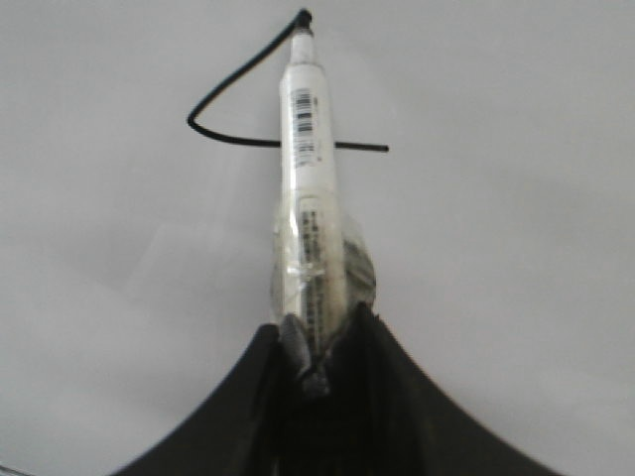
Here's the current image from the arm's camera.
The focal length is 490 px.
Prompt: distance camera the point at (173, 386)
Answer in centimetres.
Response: 25.3 centimetres

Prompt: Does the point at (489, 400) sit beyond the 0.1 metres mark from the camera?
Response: yes

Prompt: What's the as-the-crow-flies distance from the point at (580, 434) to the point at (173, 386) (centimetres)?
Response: 19.3 centimetres

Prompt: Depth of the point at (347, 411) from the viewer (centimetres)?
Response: 7.7 centimetres

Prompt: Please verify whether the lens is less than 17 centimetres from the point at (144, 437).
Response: no

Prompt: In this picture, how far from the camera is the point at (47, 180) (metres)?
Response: 0.229 metres

